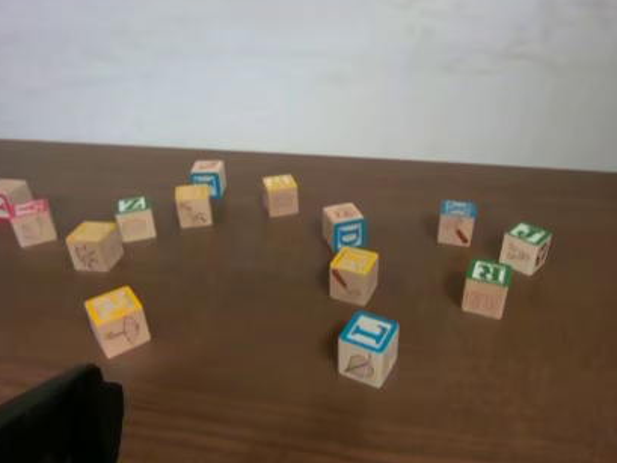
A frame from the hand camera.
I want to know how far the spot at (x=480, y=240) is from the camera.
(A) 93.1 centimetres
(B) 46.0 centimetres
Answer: B
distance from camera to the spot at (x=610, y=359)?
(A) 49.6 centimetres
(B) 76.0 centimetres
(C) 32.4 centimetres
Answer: C
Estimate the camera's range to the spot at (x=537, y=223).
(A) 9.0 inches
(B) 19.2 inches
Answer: B
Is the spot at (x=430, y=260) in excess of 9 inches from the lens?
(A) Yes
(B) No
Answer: A
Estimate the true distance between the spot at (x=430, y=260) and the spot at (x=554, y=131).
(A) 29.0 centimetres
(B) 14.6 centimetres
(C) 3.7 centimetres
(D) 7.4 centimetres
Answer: A
